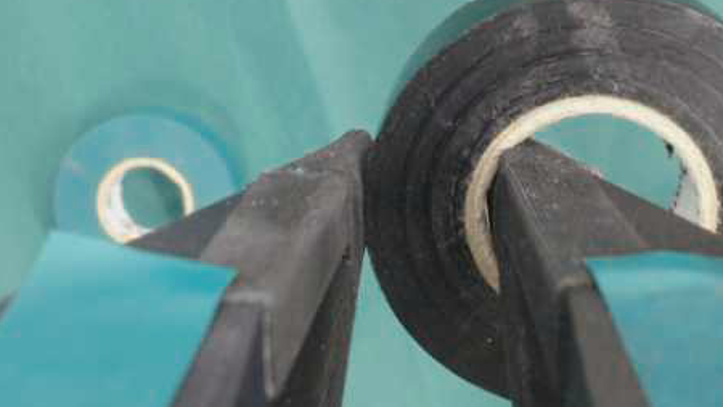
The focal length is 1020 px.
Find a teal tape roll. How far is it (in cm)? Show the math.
Pixel: (169, 147)
Edge pixels: (55, 210), (212, 137)
Size in pixels = sqrt((212 - 55)^2 + (210 - 137)^2) = 173 px
Actual size: about 7.0 cm
Depth = focal length * actual size / size in pixels = 1020 * 7.0 / 173 = 41.3 cm
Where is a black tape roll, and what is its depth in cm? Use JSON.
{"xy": [595, 42], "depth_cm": 13.6}
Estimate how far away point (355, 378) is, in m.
0.43
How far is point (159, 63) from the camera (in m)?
0.41
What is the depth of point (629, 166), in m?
0.42
